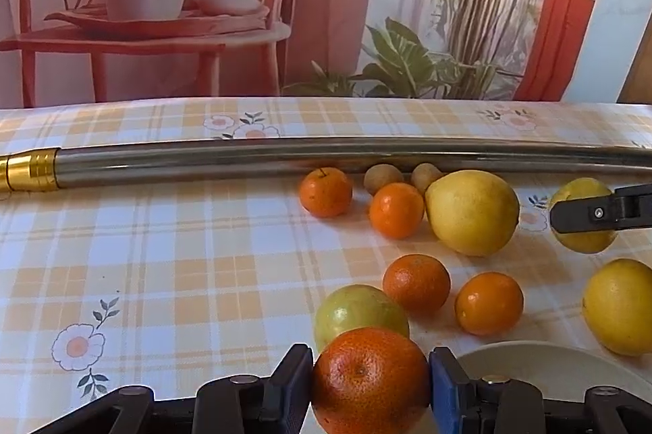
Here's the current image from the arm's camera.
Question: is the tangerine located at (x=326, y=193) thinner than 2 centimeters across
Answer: no

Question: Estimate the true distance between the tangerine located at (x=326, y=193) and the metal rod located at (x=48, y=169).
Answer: 19.8 centimeters

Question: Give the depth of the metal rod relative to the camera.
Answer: 30.0 centimeters

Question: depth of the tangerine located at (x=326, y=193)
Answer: 32.4 centimeters

